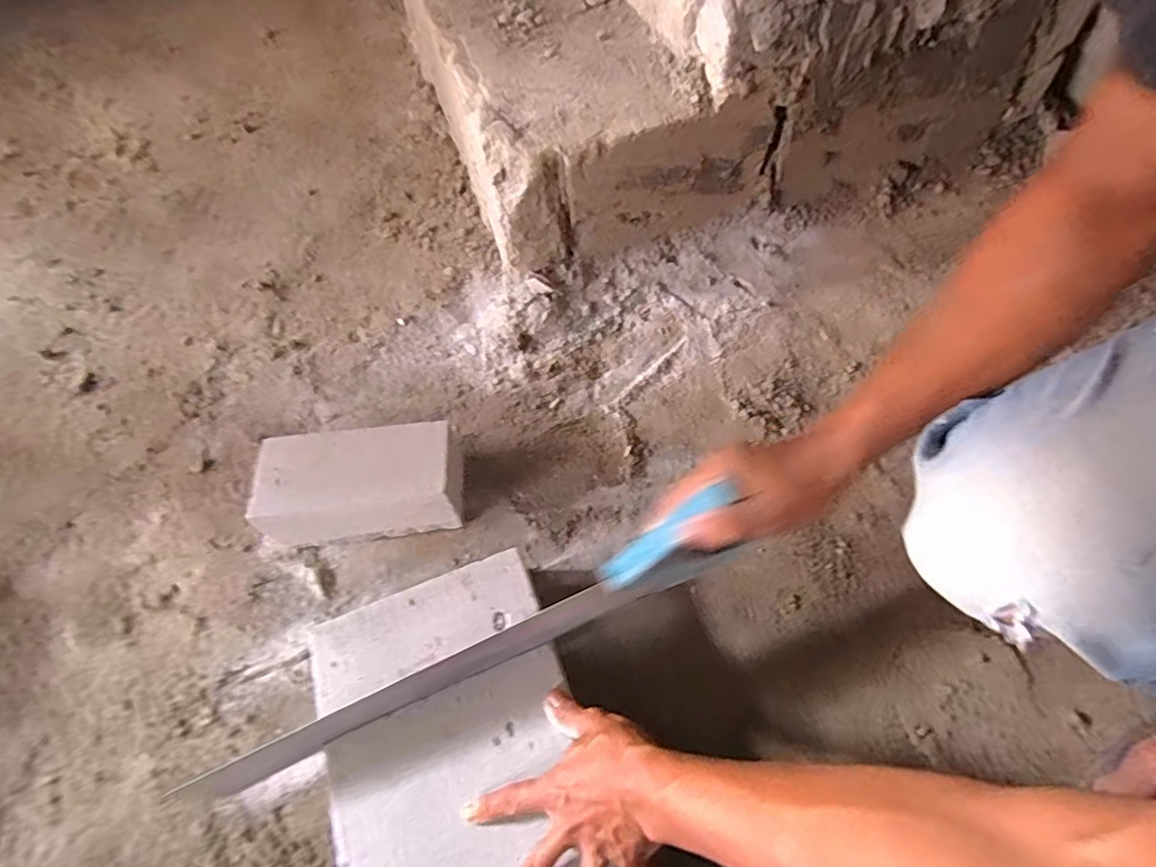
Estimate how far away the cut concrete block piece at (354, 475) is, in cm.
60.0
